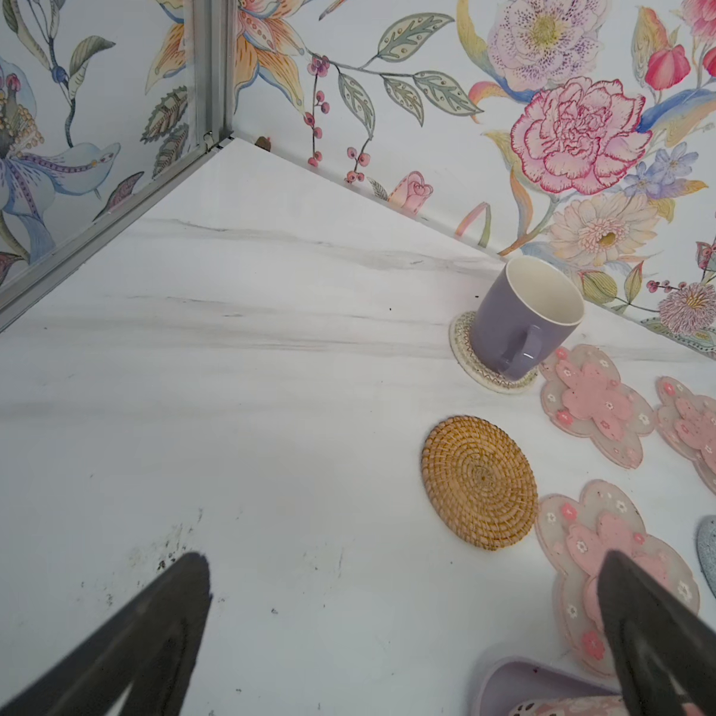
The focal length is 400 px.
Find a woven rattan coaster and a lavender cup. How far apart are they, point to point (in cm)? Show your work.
Woven rattan coaster: pixel (475, 466), depth: about 34.5 cm
Lavender cup: pixel (531, 311), depth: about 34.9 cm
Offset in the image plane: about 13.3 cm
Depth offset = 34.9 - 34.5 = 0.4 cm
Distance = sqrt(offset in the image plane^2 + depth offset^2) = sqrt(13.3^2 + 0.4^2) = 13.3 cm
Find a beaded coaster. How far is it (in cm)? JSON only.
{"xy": [475, 369], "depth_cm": 41.4}
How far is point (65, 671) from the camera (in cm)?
6.2
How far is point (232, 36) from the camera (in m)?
0.482
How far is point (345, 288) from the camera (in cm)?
42.4
